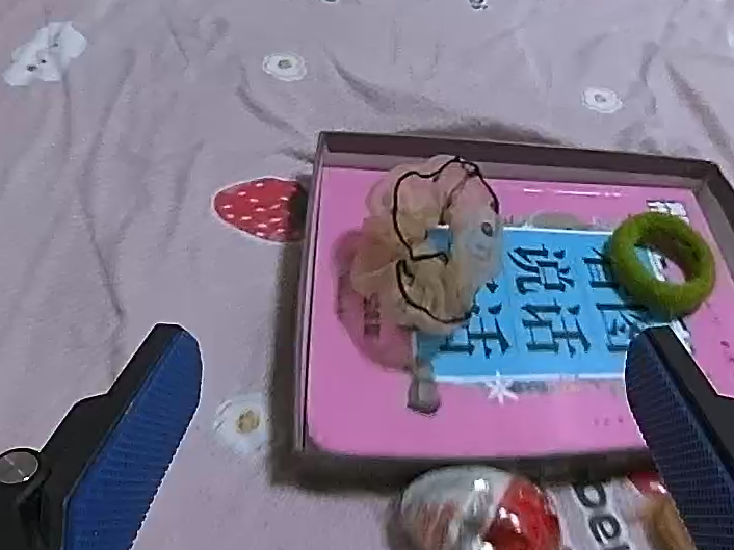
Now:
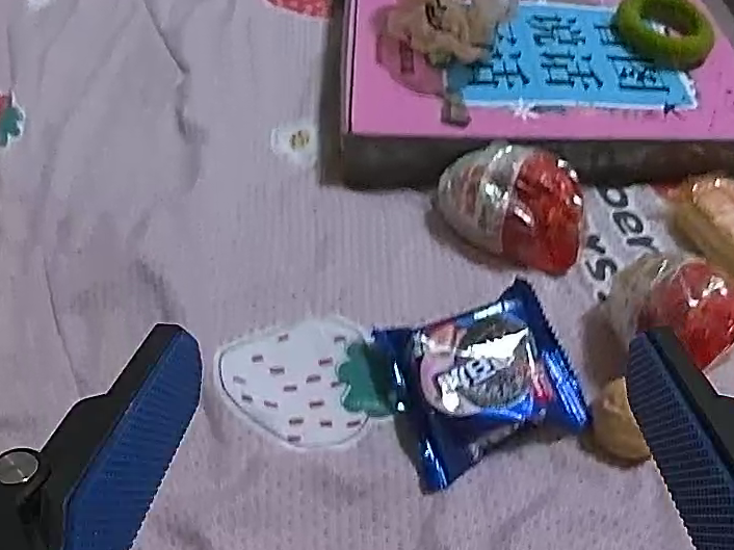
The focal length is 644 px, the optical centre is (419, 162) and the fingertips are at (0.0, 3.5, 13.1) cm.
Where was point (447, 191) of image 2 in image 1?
[412, 512]
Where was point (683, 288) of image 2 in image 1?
out of view
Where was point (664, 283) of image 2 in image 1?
out of view
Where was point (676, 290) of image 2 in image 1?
out of view
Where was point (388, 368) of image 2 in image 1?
out of view
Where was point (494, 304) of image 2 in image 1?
out of view
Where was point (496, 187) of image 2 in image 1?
[467, 531]
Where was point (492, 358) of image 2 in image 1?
out of view
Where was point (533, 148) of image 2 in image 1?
[511, 474]
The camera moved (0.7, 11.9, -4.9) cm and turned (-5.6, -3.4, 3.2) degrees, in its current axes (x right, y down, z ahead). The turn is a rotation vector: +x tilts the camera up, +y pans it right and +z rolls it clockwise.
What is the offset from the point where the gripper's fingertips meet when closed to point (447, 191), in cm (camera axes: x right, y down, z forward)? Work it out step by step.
Same point in image 1: (412, 512)
Lens distortion: too large to triangulate
Depth by eye ≈ 31.9 cm
Right of the camera = (x - centre x) · depth / focal length = (447 - 419) · 31.9 / 644 = 1.4 cm
Down from the camera = (y - centre y) · depth / focal length = (191 - 162) · 31.9 / 644 = 1.4 cm
From the fingertips = (right, down, depth) - fingertips = (1.4, 1.4, 31.9) - (0.0, 3.5, 13.1) = (1.4, -2.1, 18.8) cm
Between the fingers? no
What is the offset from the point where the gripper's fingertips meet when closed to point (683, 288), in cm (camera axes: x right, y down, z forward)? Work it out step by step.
Same point in image 1: out of view, so can't triangulate
Depth by eye ≈ 23.7 cm
Right of the camera ≈ 10.5 cm
Down from the camera ≈ 5.0 cm
From the fingertips = (right, down, depth) - fingertips = (10.5, 5.0, 23.7) - (0.0, 3.5, 13.1) = (10.5, 1.5, 10.6) cm
Between the fingers? no
